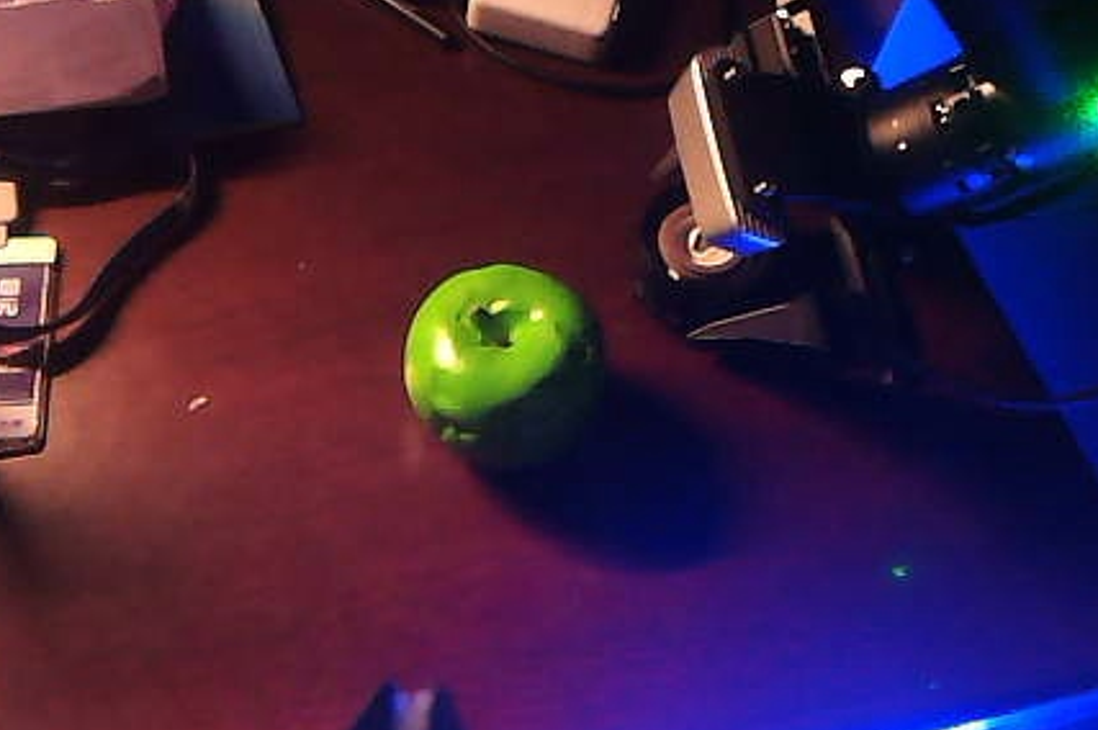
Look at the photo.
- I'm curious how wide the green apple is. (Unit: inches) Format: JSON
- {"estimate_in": 3}
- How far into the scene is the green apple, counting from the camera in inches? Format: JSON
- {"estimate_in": 18}
